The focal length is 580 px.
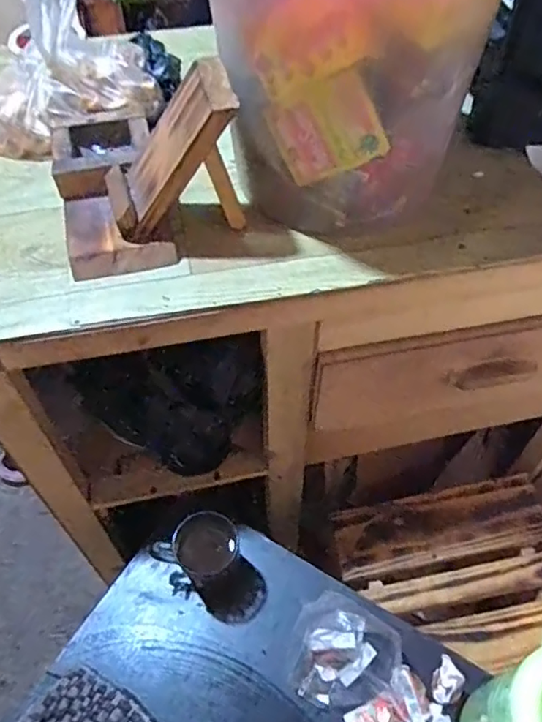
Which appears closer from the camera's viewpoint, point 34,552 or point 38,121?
point 38,121

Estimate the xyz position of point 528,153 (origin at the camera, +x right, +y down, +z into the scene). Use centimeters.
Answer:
(28.8, -23.0, 65.9)

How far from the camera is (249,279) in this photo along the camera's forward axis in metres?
0.54

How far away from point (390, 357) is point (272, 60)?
0.32 meters

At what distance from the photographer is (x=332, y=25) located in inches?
17.12

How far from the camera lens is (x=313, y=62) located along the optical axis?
463mm

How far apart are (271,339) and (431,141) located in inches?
9.29

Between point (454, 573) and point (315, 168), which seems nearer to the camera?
point (315, 168)

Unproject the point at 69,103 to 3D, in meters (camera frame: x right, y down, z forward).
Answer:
(-0.217, -0.277, 0.651)

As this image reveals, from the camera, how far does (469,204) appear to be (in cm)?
61.6

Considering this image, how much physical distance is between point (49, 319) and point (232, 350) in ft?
0.94

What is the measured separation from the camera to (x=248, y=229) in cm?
59.1

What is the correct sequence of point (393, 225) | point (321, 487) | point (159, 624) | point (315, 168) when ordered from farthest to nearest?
point (321, 487)
point (159, 624)
point (393, 225)
point (315, 168)

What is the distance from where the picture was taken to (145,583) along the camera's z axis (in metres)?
0.67

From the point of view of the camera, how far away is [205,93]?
0.49m

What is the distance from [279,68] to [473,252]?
9.77 inches

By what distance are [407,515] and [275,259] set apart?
0.46m

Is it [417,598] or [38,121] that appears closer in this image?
[38,121]

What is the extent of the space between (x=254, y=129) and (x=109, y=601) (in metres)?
0.53

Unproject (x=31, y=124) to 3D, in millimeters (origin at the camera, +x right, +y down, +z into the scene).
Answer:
(-256, -252, 645)

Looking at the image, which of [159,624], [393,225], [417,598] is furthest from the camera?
[417,598]

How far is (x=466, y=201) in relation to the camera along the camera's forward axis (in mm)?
619

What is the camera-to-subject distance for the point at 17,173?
0.66 metres
